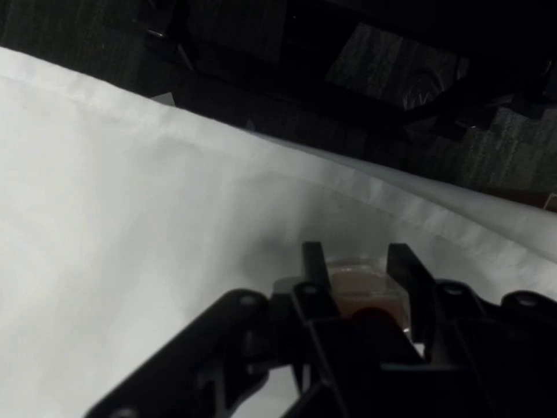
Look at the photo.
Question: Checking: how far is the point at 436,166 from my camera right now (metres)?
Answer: 1.086 metres.

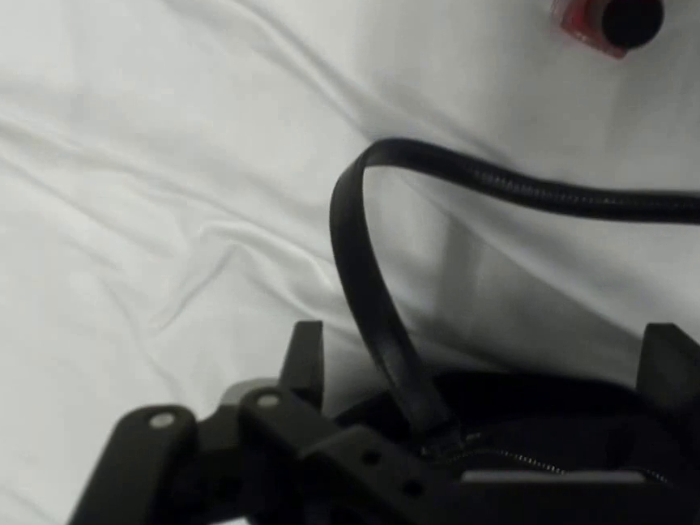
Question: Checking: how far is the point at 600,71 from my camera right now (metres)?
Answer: 0.250 metres.

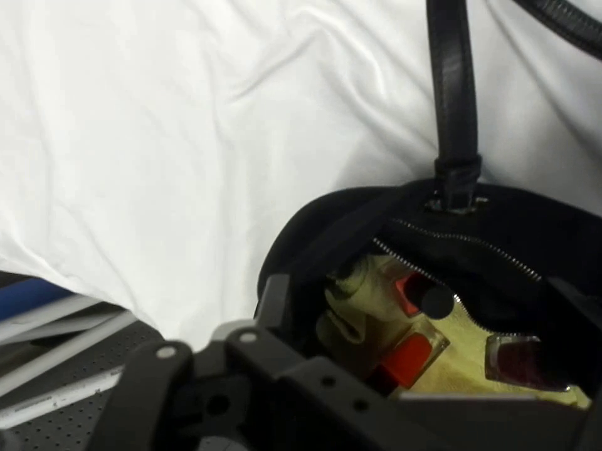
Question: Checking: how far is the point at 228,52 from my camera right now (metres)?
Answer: 0.337 metres.

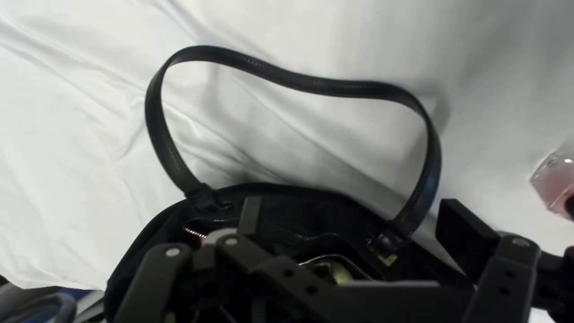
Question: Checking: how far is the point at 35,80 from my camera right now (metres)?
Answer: 0.386 metres.

